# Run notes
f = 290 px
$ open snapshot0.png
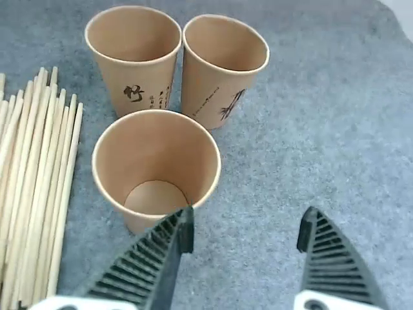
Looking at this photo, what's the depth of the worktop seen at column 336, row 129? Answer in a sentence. From the viewpoint of this photo, the worktop seen at column 336, row 129 is 33.4 cm away.
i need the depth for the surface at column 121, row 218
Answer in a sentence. The depth at the surface at column 121, row 218 is 24.7 cm.
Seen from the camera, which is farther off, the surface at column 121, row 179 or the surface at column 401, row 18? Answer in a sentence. Of the surface at column 121, row 179 and the surface at column 401, row 18, the more distant from the viewpoint is the surface at column 401, row 18.
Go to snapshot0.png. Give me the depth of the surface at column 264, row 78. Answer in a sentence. From where the picture was taken, the surface at column 264, row 78 is about 35.4 cm away.
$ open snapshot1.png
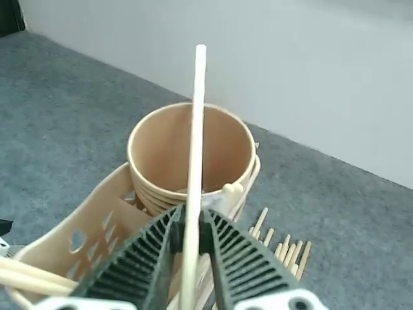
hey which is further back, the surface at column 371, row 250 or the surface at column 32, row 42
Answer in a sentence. Depth comparison of the surface at column 371, row 250 and the surface at column 32, row 42: the farther is the surface at column 32, row 42.
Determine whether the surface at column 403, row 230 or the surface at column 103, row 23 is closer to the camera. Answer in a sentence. Of the surface at column 403, row 230 and the surface at column 103, row 23, the one in front from the camera's view is the surface at column 403, row 230.
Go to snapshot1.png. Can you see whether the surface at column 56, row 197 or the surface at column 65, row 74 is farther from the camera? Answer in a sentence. Between the surface at column 56, row 197 and the surface at column 65, row 74, the more distant from the lens is the surface at column 65, row 74.
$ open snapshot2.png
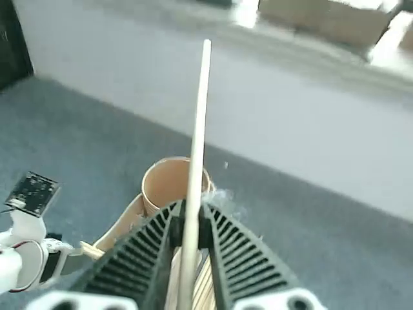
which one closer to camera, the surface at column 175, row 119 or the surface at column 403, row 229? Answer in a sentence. Looking at the surface at column 175, row 119 and the surface at column 403, row 229, the camera sits closer to the surface at column 403, row 229.
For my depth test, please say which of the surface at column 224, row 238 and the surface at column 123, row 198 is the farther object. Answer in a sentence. Of the surface at column 224, row 238 and the surface at column 123, row 198, the one with the larger depth is the surface at column 123, row 198.
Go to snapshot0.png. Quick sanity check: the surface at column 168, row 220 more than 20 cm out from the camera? no
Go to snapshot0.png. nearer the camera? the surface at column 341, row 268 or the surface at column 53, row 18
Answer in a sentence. Checking the surface at column 341, row 268 against the surface at column 53, row 18, the one with less depth is the surface at column 341, row 268.
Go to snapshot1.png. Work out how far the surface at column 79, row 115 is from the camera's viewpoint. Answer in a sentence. The surface at column 79, row 115 lies at roughly 45.4 cm from the camera.
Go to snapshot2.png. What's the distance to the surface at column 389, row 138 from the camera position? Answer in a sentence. From where the picture was taken, the surface at column 389, row 138 is about 50.3 cm away.
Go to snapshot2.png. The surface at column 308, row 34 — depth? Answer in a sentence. In camera coordinates, the surface at column 308, row 34 has a depth of 45.8 cm.
